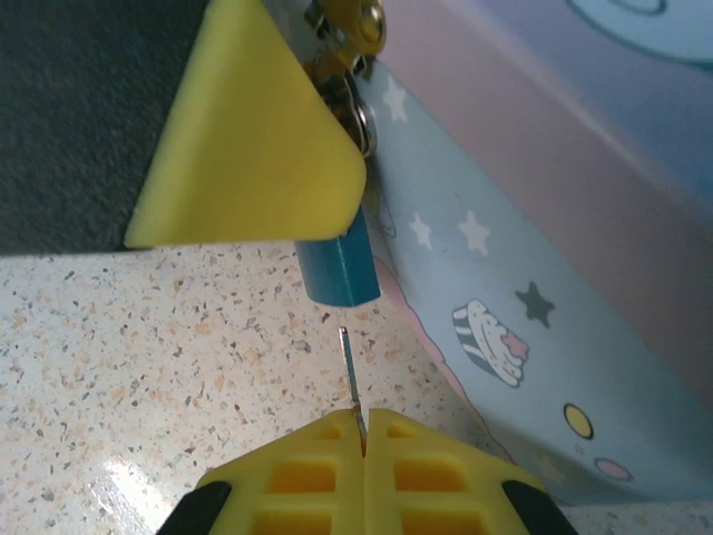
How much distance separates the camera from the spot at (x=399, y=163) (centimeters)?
approximately 7.6 cm

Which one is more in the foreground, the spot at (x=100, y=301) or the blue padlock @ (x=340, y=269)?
the blue padlock @ (x=340, y=269)

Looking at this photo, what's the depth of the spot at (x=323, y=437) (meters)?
approximately 0.079 m

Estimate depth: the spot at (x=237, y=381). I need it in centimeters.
approximately 14.3 cm

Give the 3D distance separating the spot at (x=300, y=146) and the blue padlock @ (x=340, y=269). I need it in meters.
approximately 0.026 m

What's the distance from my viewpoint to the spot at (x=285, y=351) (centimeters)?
approximately 14.4 cm

